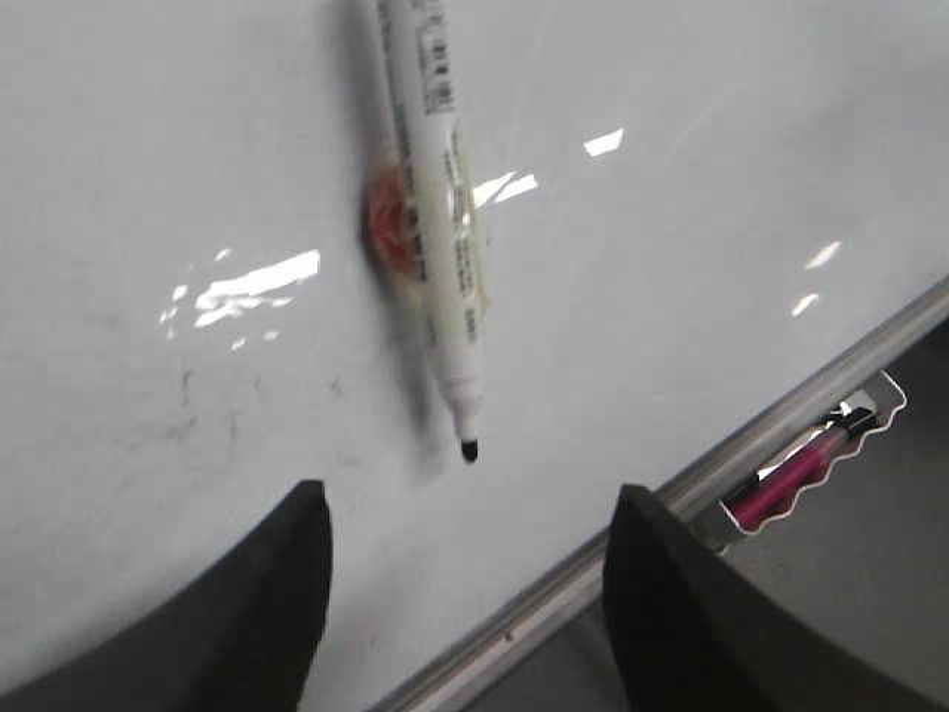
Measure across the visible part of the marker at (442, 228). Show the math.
Actual size ≈ 1.5 cm
Opposite edges: (412, 233), (474, 224)
Size in pixels = √((474 − 412)² + (233 − 224)²) = 63 px
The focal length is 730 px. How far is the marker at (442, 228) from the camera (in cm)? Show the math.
Distance = focal length × actual size ÷ size in pixels = 730 × 1.5 ÷ 63 = 17.4 cm
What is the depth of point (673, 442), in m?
0.272
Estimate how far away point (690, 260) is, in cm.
26.1
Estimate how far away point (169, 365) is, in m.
0.161
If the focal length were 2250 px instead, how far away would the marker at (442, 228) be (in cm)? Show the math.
Distance = focal length × actual size ÷ size in pixels = 2250 × 1.5 ÷ 63 = 53.6 cm
